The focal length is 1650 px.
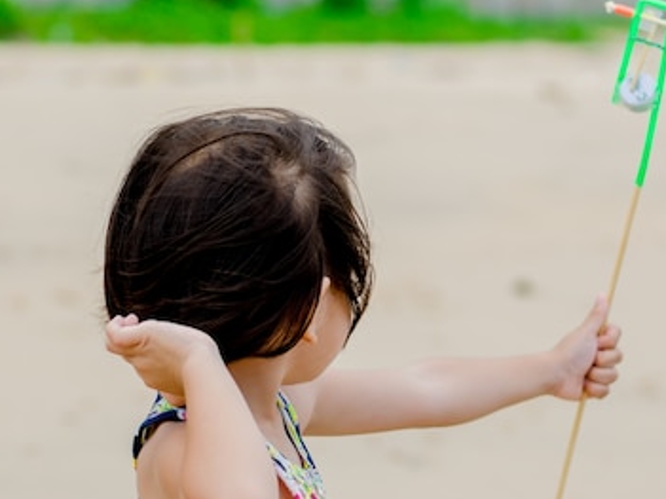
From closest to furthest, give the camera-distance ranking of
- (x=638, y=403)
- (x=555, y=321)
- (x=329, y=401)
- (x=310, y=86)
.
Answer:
(x=329, y=401), (x=638, y=403), (x=555, y=321), (x=310, y=86)

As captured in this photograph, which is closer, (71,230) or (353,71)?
(71,230)

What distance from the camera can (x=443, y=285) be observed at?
535cm

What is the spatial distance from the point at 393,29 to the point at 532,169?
4437 mm

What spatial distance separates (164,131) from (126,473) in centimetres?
217

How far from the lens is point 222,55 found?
9.00m

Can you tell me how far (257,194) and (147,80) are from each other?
6645 millimetres

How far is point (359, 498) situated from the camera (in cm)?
347

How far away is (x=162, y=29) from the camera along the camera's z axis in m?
10.1

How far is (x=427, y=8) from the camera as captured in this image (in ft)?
44.4

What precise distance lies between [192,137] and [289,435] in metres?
0.30

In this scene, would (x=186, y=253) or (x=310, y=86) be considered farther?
(x=310, y=86)

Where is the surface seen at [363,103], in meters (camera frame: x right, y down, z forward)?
(0.14, -0.67, 7.60)

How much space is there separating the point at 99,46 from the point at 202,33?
991 mm

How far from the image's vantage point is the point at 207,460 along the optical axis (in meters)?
1.30

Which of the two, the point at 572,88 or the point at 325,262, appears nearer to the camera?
the point at 325,262

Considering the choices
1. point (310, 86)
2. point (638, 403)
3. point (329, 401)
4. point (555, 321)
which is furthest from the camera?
point (310, 86)

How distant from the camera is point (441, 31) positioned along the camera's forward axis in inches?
453

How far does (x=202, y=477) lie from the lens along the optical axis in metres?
1.30

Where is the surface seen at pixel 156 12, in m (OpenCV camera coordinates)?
(-1.19, -1.60, 11.20)

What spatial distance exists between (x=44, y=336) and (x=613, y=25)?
9.69m

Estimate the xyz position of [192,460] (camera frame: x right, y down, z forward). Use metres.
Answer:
(-0.11, 0.17, 1.31)

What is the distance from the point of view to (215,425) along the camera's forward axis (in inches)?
51.3
